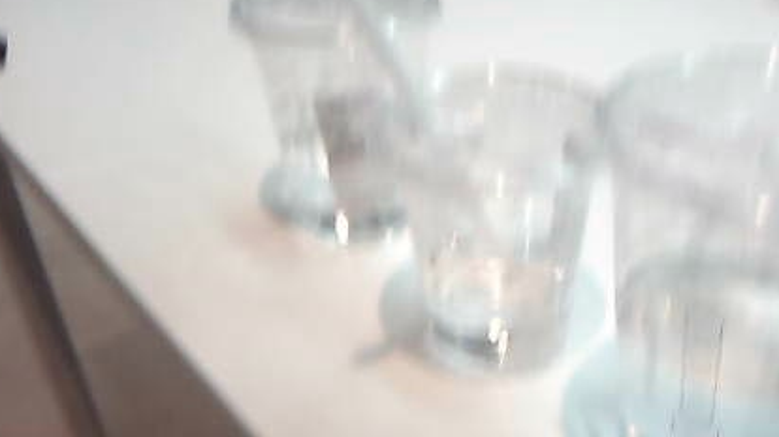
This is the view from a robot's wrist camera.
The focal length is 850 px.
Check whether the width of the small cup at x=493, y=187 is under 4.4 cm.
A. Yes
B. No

B

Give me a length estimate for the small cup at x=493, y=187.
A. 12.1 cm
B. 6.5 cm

A

